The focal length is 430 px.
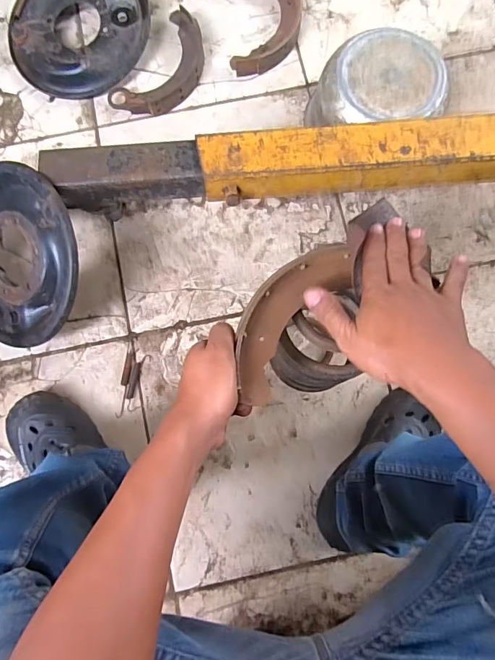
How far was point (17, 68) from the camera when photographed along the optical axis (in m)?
0.795

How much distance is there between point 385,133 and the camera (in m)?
0.608

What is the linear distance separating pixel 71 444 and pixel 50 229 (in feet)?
1.023

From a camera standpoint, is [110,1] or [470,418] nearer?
[470,418]

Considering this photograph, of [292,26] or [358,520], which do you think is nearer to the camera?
[358,520]

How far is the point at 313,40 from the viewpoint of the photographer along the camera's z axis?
0.816 meters

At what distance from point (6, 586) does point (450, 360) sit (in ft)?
1.138

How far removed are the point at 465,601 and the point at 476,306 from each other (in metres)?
0.533

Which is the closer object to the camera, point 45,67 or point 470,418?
point 470,418

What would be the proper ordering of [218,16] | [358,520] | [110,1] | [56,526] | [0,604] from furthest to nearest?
1. [218,16]
2. [110,1]
3. [358,520]
4. [56,526]
5. [0,604]

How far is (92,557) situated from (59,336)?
52.3 centimetres

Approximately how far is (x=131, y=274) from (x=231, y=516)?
43.2 centimetres

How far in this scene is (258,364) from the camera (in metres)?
0.379

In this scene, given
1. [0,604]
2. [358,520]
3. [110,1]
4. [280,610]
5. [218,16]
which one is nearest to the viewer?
[0,604]

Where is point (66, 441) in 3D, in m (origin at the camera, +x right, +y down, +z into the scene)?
(-0.268, 0.164, 0.631)

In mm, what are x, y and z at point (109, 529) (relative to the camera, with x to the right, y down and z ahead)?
(-91, 131, 282)

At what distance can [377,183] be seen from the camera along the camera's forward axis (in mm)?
644

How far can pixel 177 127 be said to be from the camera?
79.1cm

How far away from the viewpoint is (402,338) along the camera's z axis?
330 millimetres

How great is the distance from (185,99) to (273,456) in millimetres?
655

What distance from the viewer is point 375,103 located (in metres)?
0.662

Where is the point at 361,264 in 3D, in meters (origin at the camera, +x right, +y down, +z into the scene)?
(0.104, -0.060, 0.398)

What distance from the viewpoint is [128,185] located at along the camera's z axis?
609 mm
